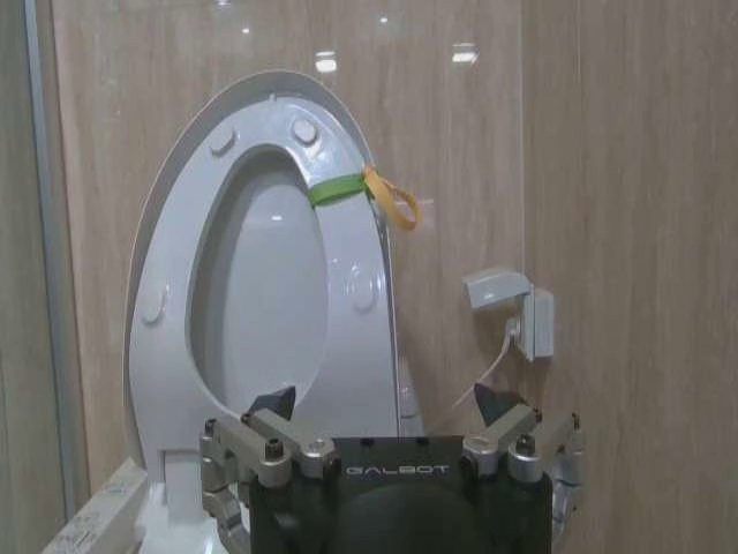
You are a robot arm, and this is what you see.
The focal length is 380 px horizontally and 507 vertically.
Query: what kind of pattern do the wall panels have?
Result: They have a light brown wood-grain pattern.
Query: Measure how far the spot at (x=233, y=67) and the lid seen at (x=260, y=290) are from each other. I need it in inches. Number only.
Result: 19.4
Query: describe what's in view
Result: A robot gripper faces a white toilet with its seat and lid up, with a colored band on the seat and a covered outlet on the wood-look wall to the right.
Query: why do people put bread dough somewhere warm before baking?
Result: Warmth helps the yeast work so the dough rises.
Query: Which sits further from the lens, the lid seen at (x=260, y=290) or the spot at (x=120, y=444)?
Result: spot at (x=120, y=444)
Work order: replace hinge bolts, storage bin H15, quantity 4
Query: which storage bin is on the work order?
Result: The storage bin is H15.
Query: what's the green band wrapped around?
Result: The raised toilet seat
